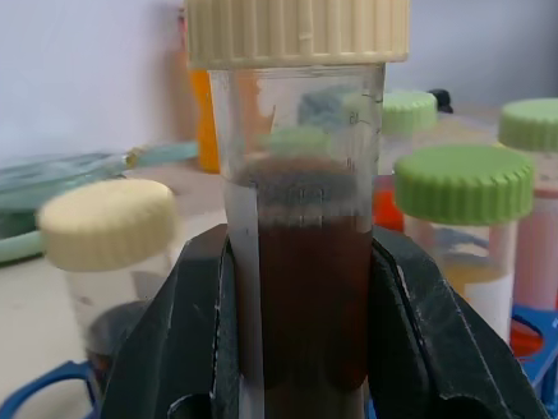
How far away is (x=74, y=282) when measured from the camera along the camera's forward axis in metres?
0.13

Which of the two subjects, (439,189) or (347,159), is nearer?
(347,159)

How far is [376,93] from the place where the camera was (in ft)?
0.25

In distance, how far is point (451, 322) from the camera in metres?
0.07

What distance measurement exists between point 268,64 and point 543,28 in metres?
1.04

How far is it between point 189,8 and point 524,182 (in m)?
0.10

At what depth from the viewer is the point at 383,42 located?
70 mm

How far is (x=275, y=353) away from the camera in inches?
3.20

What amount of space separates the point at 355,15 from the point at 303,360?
5.1cm

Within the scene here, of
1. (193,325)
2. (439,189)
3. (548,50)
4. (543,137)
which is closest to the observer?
(193,325)

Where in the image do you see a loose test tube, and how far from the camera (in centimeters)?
(300, 298), 7.8 centimeters

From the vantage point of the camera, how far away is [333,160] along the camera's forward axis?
74 mm

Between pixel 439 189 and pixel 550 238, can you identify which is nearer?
pixel 439 189

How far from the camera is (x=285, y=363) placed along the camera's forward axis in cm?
8.1

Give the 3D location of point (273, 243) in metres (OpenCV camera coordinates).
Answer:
(-0.001, 0.005, 0.076)

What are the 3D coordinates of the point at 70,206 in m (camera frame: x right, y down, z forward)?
(-0.055, -0.001, 0.131)

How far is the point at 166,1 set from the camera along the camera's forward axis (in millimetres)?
572
